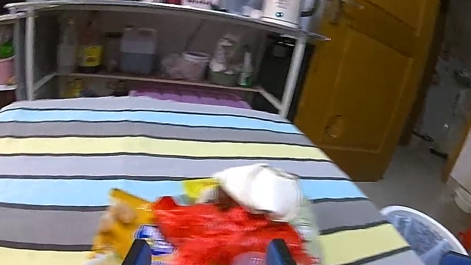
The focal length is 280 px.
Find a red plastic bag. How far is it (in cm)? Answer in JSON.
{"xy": [207, 234], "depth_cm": 20.2}
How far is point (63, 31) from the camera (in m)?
0.980
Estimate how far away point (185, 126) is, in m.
0.451
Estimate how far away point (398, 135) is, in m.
1.400
